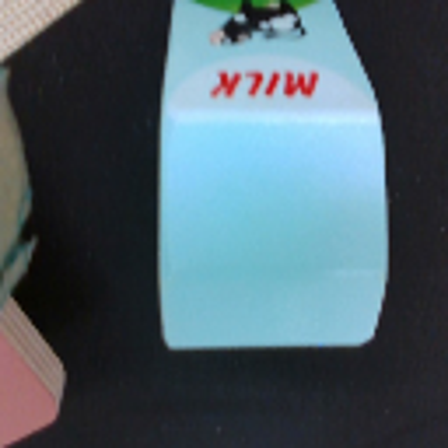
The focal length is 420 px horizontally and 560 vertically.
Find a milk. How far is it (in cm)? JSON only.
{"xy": [271, 194], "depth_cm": 8.4}
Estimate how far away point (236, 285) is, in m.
0.088
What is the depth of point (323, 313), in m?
0.092
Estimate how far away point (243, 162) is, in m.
0.084
